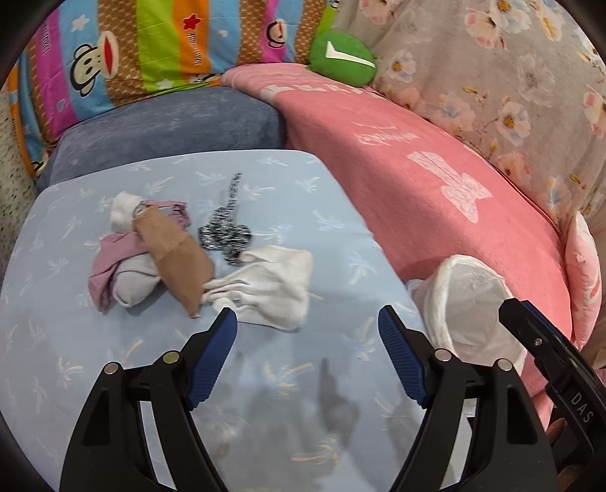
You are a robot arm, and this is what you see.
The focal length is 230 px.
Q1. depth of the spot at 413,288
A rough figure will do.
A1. That's 36 centimetres.

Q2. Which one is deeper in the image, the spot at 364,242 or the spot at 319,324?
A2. The spot at 364,242 is the more distant one.

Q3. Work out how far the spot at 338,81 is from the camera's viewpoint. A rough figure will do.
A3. Depth: 91 centimetres.

